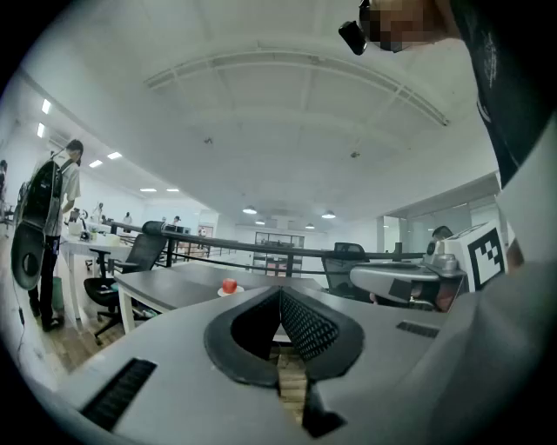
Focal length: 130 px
If you stretched a string from the spot at (353, 178) straight to the apple near (229, 286), how long would it be? Tell me briefly.
=> Straight line: 4.71 meters.
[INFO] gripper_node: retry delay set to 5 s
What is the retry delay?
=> The retry delay is 5 s.
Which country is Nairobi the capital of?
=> Nairobi is the capital of Kenya.
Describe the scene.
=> A wide fisheye view shows a bright, white-walled room with tables, dark office chairs and several people. A small red object sits on a table just beyond the gripper. A black-and-white marker is visible on the right, and a person leans in at the top right.
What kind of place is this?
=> It looks like a bright open office or lab with tables and chairs.
What's the range from the camera to the spot at (369, 162)? Tell me briefly.
=> Roughly 3.16 meters.
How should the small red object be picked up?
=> Gently, gripping it around the sides.
